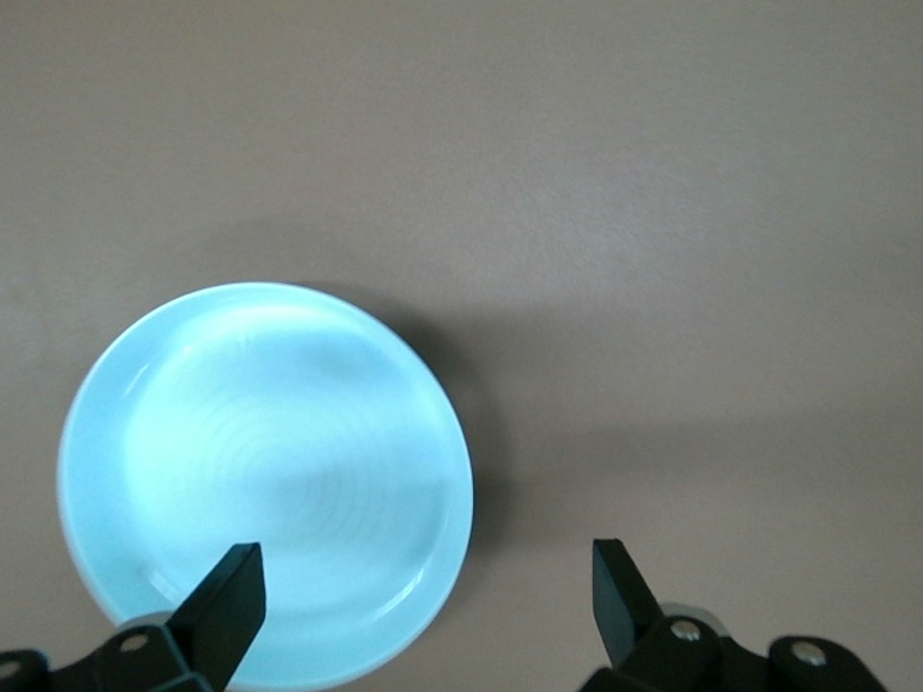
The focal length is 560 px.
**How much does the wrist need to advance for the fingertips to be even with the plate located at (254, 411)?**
95 millimetres.

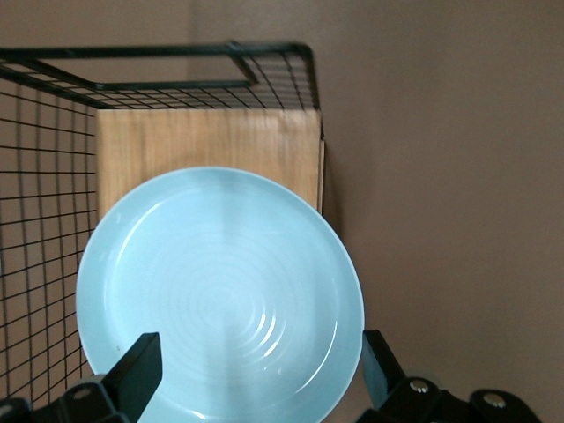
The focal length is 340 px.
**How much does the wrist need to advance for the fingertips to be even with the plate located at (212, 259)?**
56 millimetres.

